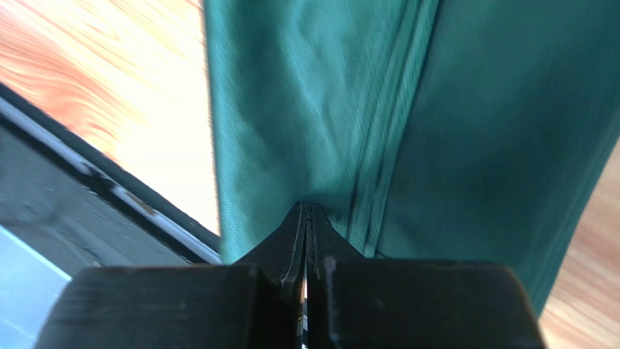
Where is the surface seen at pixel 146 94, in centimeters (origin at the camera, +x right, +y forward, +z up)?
(-8.7, 16.9, 4.3)

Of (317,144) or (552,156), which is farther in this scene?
(317,144)

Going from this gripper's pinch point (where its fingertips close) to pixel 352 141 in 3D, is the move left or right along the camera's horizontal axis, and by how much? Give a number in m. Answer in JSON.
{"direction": "right", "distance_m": 0.021}

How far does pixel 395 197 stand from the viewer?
14.3 centimetres

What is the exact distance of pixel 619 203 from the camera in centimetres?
11.2

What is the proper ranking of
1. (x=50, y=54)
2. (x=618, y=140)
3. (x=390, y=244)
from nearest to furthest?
(x=618, y=140) < (x=390, y=244) < (x=50, y=54)

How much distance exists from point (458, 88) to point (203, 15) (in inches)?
4.38

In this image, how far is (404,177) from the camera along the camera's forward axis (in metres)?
0.137

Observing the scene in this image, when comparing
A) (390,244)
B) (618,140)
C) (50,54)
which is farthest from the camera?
(50,54)

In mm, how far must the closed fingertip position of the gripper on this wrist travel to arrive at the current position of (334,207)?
16

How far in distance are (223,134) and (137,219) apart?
11.6cm

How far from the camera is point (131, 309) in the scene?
0.102 ft

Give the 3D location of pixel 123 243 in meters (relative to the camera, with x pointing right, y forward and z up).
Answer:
(-0.139, 0.236, -0.053)

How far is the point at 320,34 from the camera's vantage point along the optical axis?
0.127 m

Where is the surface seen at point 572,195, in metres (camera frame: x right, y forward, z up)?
(0.100, 0.116, -0.008)

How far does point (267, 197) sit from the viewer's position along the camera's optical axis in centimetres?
16.6

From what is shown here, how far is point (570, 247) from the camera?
0.409 feet

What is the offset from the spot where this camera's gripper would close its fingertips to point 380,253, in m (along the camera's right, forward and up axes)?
(0.038, 0.007, -0.023)

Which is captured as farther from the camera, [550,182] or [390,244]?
[390,244]

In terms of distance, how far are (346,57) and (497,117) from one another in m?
0.061

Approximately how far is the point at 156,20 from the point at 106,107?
0.069 m

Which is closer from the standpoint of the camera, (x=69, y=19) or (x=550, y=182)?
(x=550, y=182)

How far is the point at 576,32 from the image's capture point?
9.7 cm

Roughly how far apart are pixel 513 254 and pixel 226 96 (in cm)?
14.7

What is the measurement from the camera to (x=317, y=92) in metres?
0.138

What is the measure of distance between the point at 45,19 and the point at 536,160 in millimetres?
250

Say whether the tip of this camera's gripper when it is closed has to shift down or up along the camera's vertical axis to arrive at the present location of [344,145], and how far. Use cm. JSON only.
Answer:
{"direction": "up", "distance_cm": 3.0}
